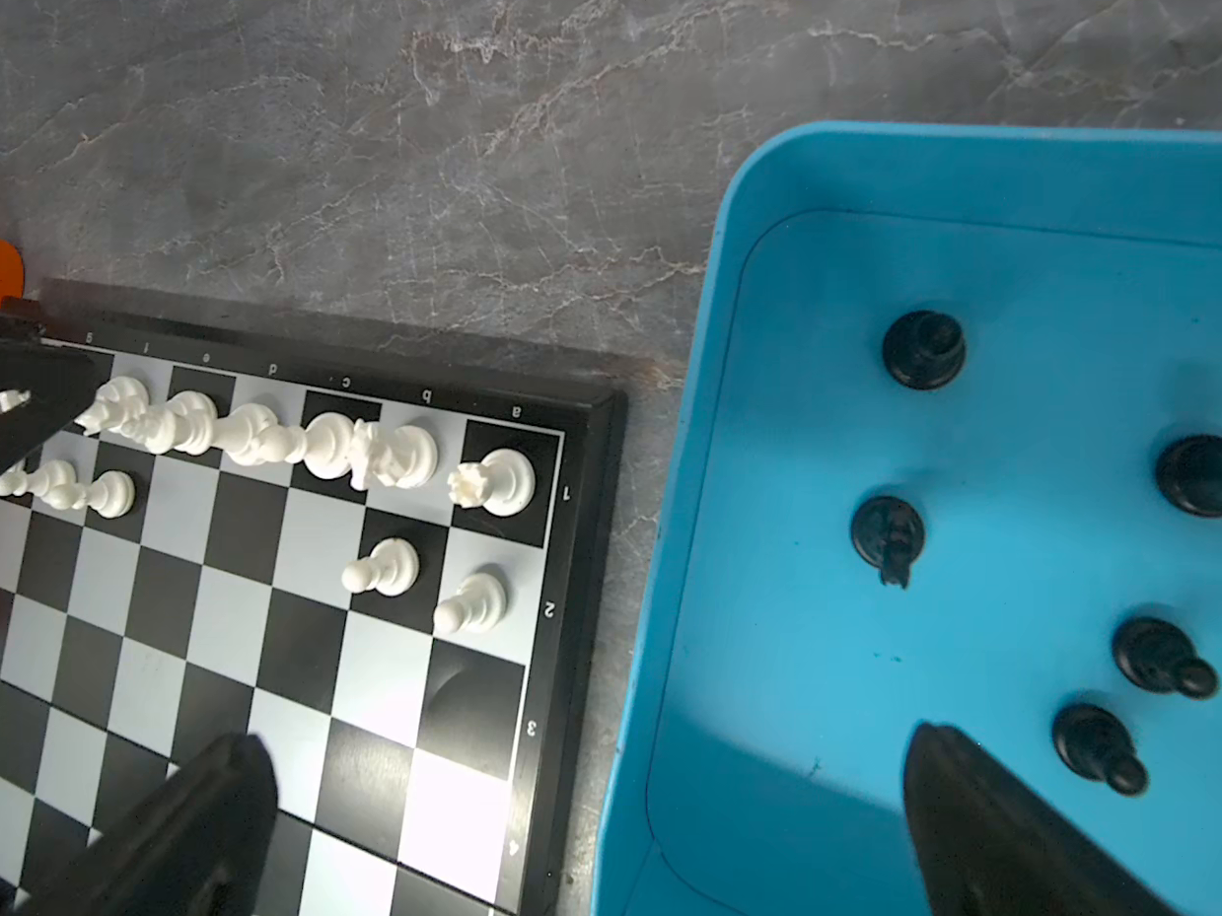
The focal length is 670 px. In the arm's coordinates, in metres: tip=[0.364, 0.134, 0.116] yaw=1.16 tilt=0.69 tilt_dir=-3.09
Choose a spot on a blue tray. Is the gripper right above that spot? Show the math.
Blue tray: pixel (1196, 174)
Going straight down, the gripper lands at: (665, 660)
Offset right in the image ≈ 0.105 m
Offset up in the image ≈ 0.090 m
Image right, in the arm's axes = (cos(yaw), sin(yaw)) = (cos(1.16), sin(1.16)) = (0.399, 0.917)
Image up, in the arm's axes = (-sin(yaw), cos(yaw)) = (-0.917, 0.399)
Move = offset right · image right + offset up · image up = 0.105 · (0.399, 0.917) + 0.090 · (-0.917, 0.399) = (-0.041, 0.132) m
New position = tip + move = (0.364, 0.134) + (-0.041, 0.132) = (0.323, 0.266) m
Length of the move = √((-0.041)² + 0.132²) = 0.138 m
Lined up (within 0.02 m)? 0.138 ≥ 0.02, so no
